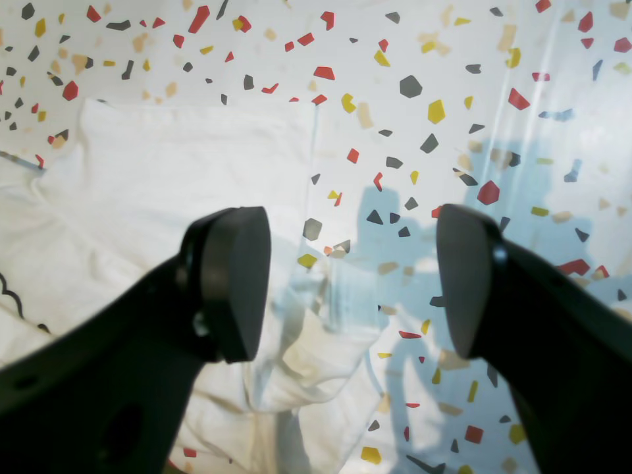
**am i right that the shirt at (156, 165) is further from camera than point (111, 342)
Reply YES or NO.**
YES

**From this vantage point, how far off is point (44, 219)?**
around 27.5 centimetres

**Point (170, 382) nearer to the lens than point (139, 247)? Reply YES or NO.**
YES

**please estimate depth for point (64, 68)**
around 28.7 centimetres

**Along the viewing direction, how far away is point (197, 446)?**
around 24.9 centimetres

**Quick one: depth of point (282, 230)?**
around 24.2 centimetres

